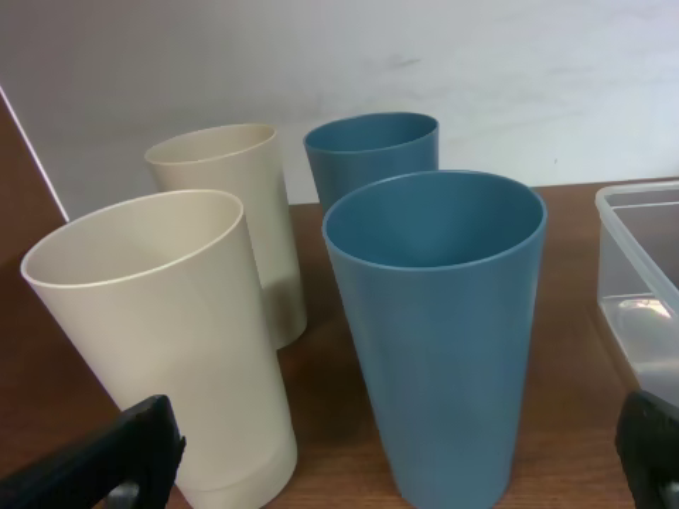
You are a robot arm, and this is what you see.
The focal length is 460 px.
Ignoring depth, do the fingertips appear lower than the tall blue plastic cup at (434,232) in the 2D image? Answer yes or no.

Yes.

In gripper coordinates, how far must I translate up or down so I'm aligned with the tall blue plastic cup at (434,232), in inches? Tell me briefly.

Go 1 in down.

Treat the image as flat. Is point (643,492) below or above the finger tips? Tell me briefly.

In the image, point (643,492) is below the finger tips.

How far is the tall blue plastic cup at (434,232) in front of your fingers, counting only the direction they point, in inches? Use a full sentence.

Depth-wise, along the approach, the tall blue plastic cup at (434,232) lies in front of the fingers by 6 in.

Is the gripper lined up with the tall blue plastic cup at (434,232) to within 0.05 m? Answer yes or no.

Yes

